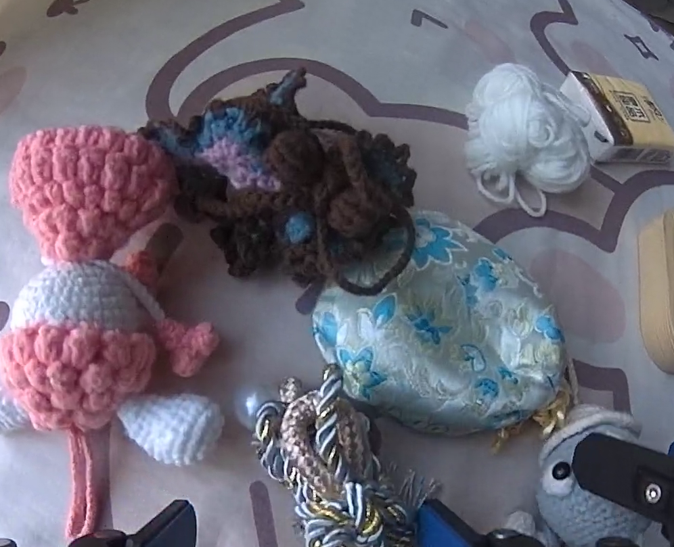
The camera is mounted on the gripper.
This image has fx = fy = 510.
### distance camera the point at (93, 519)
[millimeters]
153 millimeters

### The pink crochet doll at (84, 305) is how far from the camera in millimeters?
146 millimeters

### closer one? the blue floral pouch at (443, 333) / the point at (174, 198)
the blue floral pouch at (443, 333)

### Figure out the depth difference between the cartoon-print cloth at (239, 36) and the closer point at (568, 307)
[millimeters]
37 millimeters

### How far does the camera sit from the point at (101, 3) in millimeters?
269 millimeters

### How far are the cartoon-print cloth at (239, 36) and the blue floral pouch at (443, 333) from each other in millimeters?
201 millimeters

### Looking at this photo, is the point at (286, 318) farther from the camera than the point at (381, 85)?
no

